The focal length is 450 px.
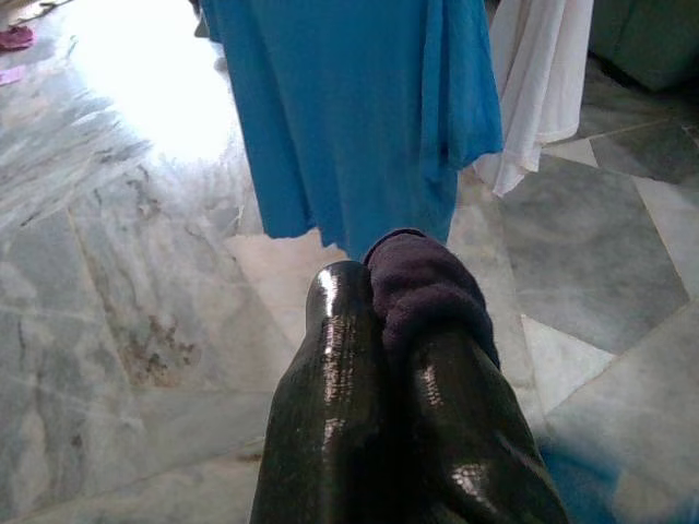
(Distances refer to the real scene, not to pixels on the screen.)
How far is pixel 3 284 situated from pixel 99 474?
589mm

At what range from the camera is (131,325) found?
3.103 feet

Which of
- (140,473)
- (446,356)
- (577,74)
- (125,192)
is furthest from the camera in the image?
(125,192)

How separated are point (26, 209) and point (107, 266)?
40.3 centimetres

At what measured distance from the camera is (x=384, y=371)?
64mm

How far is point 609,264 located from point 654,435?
0.321m

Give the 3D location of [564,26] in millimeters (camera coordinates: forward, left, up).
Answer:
(562, -270, 299)

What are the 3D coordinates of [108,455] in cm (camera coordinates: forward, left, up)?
(80.0, 44.3, -35.5)

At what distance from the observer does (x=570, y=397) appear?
2.445ft

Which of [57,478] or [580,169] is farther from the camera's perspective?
[580,169]

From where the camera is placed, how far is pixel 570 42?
1.873 ft

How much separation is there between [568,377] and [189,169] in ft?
3.441

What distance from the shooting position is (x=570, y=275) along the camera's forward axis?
870 millimetres

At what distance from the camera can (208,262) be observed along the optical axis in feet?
3.338

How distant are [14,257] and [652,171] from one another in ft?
5.086

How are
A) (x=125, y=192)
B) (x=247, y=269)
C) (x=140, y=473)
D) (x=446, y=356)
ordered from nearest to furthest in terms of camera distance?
(x=446, y=356) < (x=140, y=473) < (x=247, y=269) < (x=125, y=192)

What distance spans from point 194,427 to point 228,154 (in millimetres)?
744

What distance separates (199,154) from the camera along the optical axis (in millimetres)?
1257

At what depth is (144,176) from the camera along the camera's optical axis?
1.238 meters

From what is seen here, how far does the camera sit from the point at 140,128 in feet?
4.522

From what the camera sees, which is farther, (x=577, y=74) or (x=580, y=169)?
(x=580, y=169)

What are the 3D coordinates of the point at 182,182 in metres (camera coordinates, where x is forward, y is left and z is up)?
(1.195, 0.459, 0.210)

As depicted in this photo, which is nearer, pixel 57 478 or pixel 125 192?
pixel 57 478
